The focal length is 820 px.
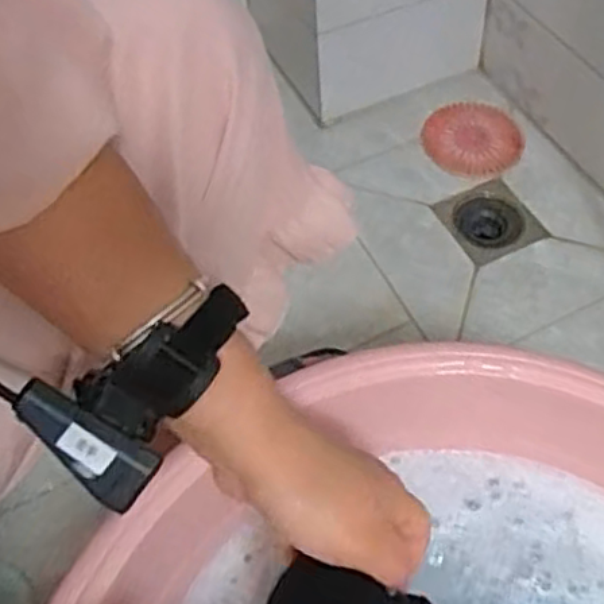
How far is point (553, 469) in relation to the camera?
0.589 meters

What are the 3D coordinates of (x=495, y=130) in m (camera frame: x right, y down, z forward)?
(0.259, -0.230, 1.052)

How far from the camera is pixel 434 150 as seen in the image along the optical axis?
1.033m

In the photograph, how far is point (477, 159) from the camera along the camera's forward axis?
1024 millimetres

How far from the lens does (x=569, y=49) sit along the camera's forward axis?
925 mm

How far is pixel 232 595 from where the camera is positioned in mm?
561

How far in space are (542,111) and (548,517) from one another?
0.615 meters

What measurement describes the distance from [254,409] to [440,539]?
9.43 inches

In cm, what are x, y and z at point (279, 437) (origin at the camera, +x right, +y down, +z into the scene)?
(-0.9, 6.1, 39.3)

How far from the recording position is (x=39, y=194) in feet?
1.147

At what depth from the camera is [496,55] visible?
3.492ft

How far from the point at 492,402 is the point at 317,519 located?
0.680ft

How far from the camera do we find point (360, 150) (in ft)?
3.350

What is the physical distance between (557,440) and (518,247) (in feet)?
1.362

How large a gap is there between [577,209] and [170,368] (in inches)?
28.01

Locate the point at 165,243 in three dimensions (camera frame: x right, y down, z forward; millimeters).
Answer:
(-62, -29, 387)

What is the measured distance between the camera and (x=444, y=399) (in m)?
0.561

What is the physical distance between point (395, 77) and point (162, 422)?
777 millimetres
